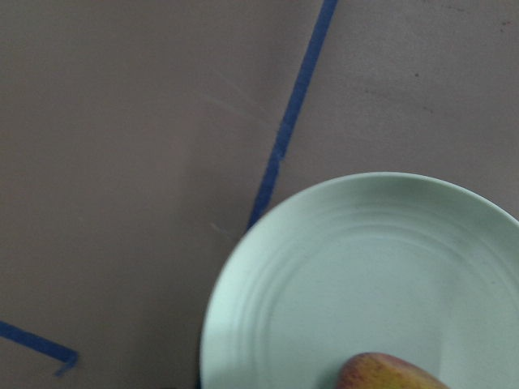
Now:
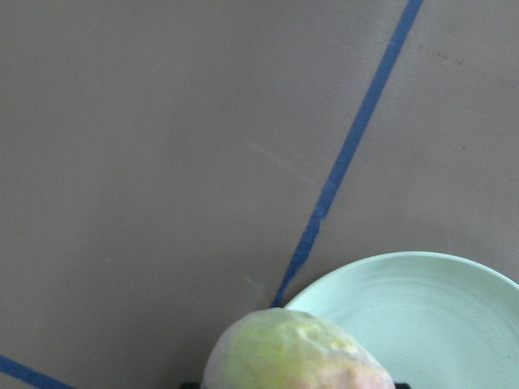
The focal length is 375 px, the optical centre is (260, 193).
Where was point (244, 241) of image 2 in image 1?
[207, 190]
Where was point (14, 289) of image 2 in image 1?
[2, 257]
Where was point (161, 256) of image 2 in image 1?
[131, 212]
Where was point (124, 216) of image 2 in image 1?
[94, 179]
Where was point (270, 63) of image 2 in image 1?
[216, 21]
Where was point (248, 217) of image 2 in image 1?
[209, 167]
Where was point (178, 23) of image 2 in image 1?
out of view
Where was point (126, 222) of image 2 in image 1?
[96, 184]
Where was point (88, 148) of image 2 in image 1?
[59, 121]
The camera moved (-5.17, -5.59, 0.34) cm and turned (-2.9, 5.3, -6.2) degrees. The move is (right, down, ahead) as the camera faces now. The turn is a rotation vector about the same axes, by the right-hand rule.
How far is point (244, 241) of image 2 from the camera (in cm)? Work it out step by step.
Same point in image 1: (207, 190)
Lens distortion: small
Corrected for the turn = (207, 190) rotated by (2.9, -5.3, 6.2) degrees = (173, 163)
Parallax in y = 163 - 241 = -78 px
Pixels from centre = 163 - 193 = -30 px
Depth = (focal length * move down - pixels from centre * move ahead) / parallax = (375 * (-5.59) - (-30) * 0.34) / (-78) = (-2096.25 - (-10.2)) / (-78) = -2086.05 / (-78) = 26.7 cm
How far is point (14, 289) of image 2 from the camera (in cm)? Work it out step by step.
Same point in image 1: (2, 257)
Lens distortion: small
Corrected for the turn = (2, 257) rotated by (2.9, -5.3, 6.2) degrees = (-56, 210)
Parallax in y = 210 - 289 = -79 px
Pixels from centre = 210 - 193 = 17 px
Depth = (focal length * move down - pixels from centre * move ahead) / parallax = (375 * (-5.59) - 17 * 0.34) / (-79) = (-2096.25 - 5.78) / (-79) = -2102.03 / (-79) = 26.6 cm
